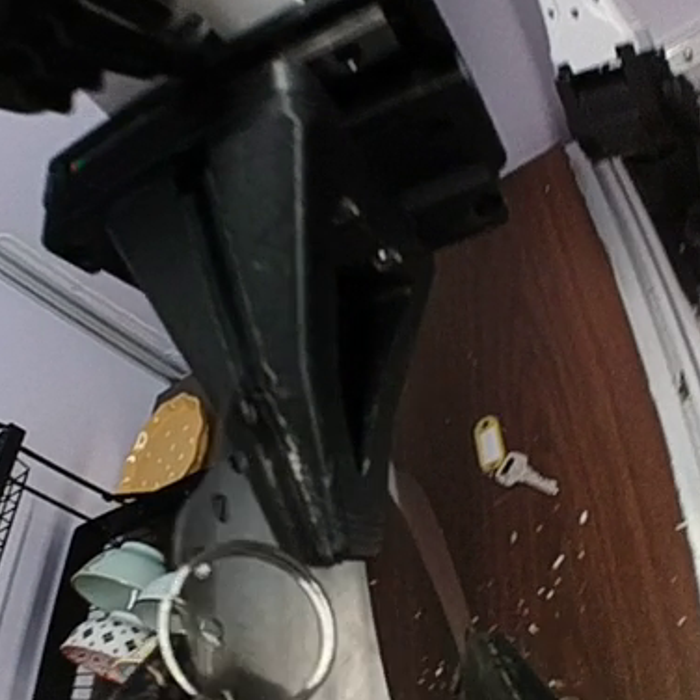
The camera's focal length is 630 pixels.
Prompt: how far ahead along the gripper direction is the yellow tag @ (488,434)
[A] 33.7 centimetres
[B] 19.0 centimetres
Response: [A] 33.7 centimetres

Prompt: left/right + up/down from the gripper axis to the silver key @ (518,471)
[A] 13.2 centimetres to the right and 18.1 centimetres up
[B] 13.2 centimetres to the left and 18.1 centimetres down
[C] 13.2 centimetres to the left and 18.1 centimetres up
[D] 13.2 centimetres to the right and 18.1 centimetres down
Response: [D] 13.2 centimetres to the right and 18.1 centimetres down

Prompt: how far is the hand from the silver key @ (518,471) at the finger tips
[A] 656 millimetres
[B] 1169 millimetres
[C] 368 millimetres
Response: [C] 368 millimetres

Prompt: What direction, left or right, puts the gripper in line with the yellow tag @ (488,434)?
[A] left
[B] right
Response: [B] right

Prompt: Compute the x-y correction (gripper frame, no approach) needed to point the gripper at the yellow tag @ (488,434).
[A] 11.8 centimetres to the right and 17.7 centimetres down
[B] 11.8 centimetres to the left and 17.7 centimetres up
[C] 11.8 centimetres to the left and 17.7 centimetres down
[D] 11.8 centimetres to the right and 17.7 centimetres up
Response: [A] 11.8 centimetres to the right and 17.7 centimetres down

